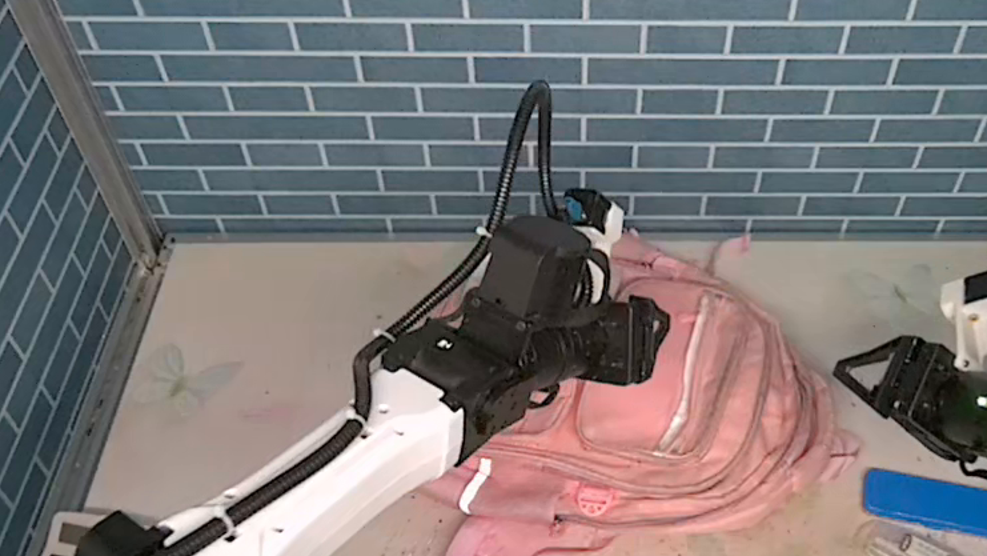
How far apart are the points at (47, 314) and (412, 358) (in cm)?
63.9
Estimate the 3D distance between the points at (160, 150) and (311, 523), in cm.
81.8
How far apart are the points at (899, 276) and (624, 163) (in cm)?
36.8
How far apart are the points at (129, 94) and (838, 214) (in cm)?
86.4
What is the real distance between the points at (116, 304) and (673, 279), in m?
0.69
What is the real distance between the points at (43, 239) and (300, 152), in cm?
29.2
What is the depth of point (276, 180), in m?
1.21
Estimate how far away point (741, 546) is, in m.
0.97
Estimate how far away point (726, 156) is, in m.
1.17
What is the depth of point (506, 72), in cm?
108.3
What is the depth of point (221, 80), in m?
1.10
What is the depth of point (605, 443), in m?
0.96
